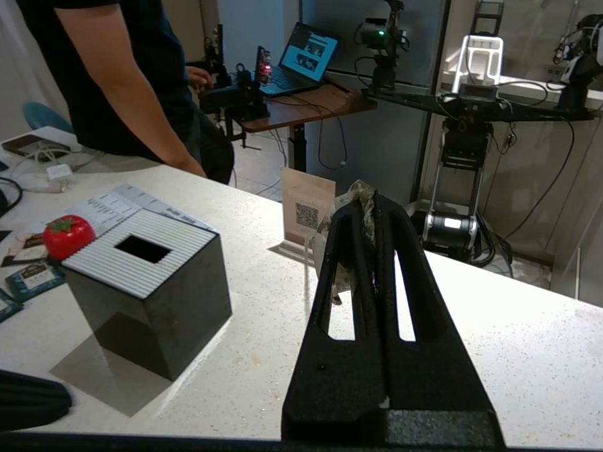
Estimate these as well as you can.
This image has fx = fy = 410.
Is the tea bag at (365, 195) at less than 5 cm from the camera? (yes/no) No
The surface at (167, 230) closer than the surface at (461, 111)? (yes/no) Yes
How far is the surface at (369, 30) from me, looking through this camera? Its depth is about 113.8 cm.
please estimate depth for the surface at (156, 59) Close to 98.4 cm.
